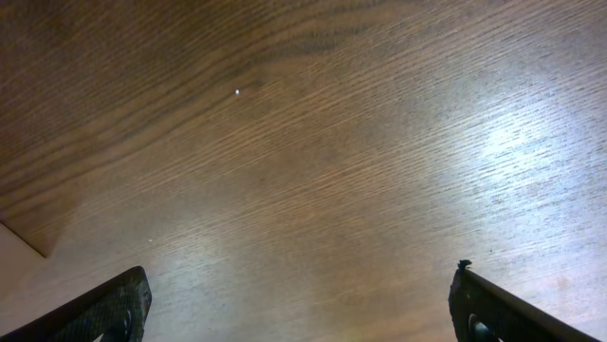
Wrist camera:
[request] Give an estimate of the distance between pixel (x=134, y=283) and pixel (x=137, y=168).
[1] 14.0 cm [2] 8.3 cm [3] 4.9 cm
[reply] 1
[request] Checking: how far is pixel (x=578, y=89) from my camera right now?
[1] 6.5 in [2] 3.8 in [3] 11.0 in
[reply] 1
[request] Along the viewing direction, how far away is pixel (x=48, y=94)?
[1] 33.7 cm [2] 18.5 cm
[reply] 2
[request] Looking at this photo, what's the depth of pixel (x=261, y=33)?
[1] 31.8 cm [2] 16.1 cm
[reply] 2
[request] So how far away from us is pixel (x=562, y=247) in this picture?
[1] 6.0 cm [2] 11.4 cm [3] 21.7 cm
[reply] 3
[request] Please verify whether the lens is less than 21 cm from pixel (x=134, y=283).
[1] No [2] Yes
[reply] 2
